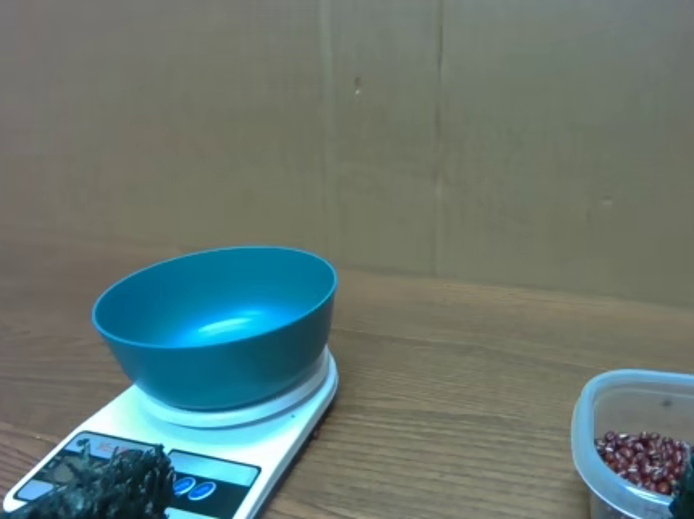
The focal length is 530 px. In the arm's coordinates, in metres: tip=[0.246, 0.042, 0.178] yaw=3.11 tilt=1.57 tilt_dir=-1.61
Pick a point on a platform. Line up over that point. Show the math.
Platform: at (283, 439)
Going straight down, the gripper lands: below the image
Offset right in the image ≈ -0.094 m
Offset up in the image ≈ 0.204 m
Image right, in the arm's axes = (cos(yaw), sin(yaw)) = (cos(3.11), sin(3.11)) = (-1.000, 0.032)
Image up, in the arm's axes = (-sin(yaw), cos(yaw)) = (-0.032, -1.000)
Move = offset right × image right + offset up × image up = -0.094 × (-1.000, 0.032) + 0.204 × (-0.032, -1.000) = (0.087, -0.207) m
New position = tip + move = (0.246, 0.042) + (0.087, -0.207) = (0.333, -0.165) m
Distance to move = √(0.087² + (-0.207)²) = 0.225 m
Lined up already (within 0.02 m)? 0.225 ≥ 0.02, so no
